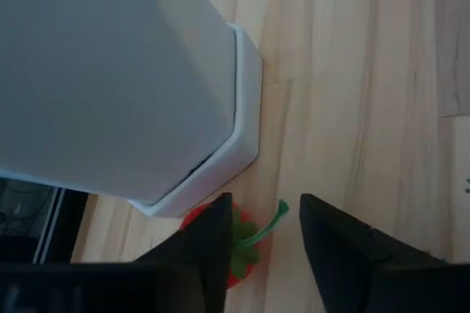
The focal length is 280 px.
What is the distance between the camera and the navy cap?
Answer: Can't see any navy cap
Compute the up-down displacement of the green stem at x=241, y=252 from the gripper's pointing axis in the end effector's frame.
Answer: Down: 2.9cm
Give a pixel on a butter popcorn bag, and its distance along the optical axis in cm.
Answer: No butter popcorn bag in this image
